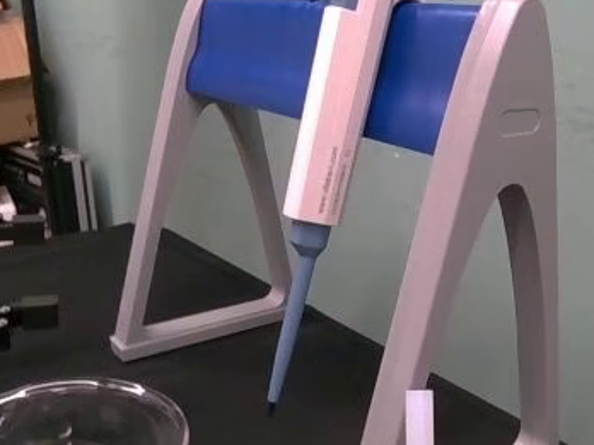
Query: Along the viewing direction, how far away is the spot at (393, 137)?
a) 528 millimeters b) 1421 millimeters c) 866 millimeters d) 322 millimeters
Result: d
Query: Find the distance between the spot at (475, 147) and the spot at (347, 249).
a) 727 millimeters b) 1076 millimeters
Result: a
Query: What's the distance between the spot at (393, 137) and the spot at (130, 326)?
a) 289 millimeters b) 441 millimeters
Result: a
